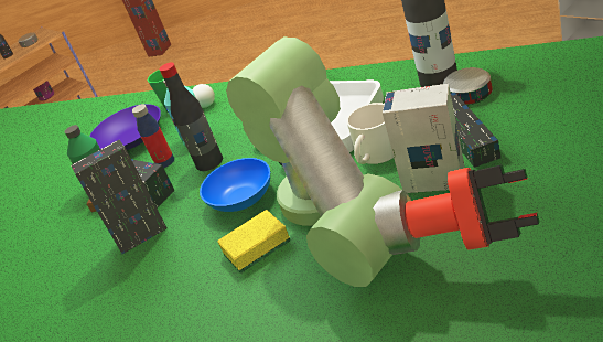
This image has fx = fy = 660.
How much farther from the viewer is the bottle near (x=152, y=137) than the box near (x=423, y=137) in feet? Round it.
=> 1 foot
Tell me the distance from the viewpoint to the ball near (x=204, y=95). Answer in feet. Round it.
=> 5 feet
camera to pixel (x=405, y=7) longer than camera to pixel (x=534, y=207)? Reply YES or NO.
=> YES
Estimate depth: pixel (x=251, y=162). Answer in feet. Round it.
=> 4 feet
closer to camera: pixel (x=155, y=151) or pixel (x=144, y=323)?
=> pixel (x=144, y=323)
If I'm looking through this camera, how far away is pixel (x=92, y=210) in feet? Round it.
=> 4 feet
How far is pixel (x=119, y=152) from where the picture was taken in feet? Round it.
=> 4 feet
